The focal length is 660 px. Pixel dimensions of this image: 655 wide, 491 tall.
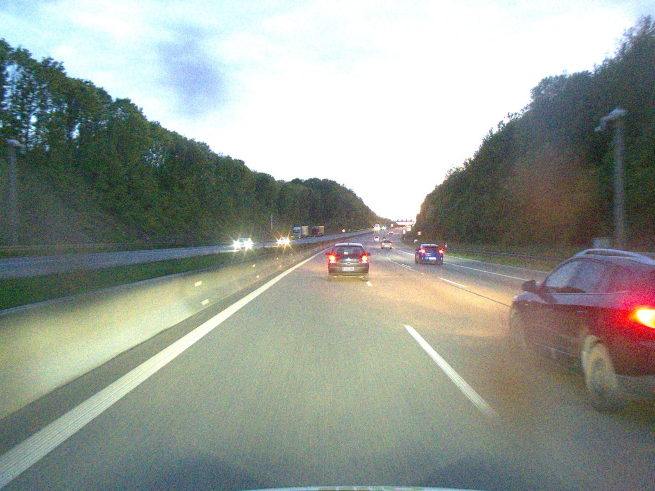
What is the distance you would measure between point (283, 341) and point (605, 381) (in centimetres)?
501

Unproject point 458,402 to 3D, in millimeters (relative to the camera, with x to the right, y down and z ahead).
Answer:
(1273, 1445, 6400)

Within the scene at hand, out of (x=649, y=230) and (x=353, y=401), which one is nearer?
(x=353, y=401)

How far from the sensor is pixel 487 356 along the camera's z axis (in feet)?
29.3

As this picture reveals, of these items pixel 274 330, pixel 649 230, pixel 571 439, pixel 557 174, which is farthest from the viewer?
pixel 557 174

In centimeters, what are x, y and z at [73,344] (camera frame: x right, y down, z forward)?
(-285, 106, 745)

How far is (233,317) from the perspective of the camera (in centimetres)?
1299

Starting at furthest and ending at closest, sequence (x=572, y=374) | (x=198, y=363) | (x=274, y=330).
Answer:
(x=274, y=330) → (x=198, y=363) → (x=572, y=374)

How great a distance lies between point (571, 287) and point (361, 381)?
2428 mm

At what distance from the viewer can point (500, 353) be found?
9.32 m

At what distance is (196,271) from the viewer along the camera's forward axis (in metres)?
14.7

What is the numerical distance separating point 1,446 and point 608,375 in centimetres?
516

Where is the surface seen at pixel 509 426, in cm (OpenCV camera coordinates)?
(153, 146, 556)

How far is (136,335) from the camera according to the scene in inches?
374

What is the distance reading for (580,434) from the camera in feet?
17.6

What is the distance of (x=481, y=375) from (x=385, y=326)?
4.50 m

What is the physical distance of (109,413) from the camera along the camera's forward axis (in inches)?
229

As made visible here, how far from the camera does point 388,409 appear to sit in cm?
609

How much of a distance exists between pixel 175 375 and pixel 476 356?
13.3 feet

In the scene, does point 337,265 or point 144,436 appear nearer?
point 144,436

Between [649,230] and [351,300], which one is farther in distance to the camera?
[649,230]

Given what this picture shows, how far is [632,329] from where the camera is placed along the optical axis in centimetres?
563

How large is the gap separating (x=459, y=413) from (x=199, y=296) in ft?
31.4
